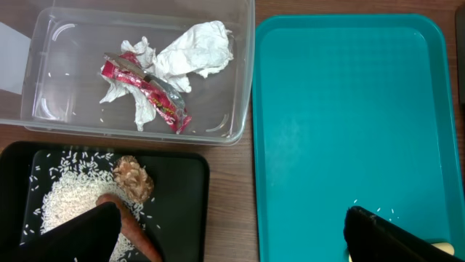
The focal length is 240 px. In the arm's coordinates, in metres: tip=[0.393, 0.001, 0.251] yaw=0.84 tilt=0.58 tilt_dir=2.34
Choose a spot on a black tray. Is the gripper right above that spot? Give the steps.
Black tray: pixel (178, 170)
Spot straight below the gripper: (223, 176)
Error right in the picture ~ -0.066 m
Error up in the picture ~ 0.008 m
Picture right, in the arm's axes = (cos(yaw), sin(yaw)) = (cos(0.84), sin(0.84)) = (0.667, 0.745)
Picture up, in the arm's axes = (-sin(yaw), cos(yaw)) = (-0.745, 0.667)
Move = error right * picture right + error up * picture up = -0.066 * (0.667, 0.745) + 0.008 * (-0.745, 0.667) = (-0.050, -0.044) m
New position = tip + move = (0.393, 0.001) + (-0.050, -0.044) = (0.343, -0.043) m
Length of the move = sqrt((-0.050)**2 + (-0.044)**2) = 0.067 m
Lined up (within 0.02 m)? 0.067 >= 0.02, so no
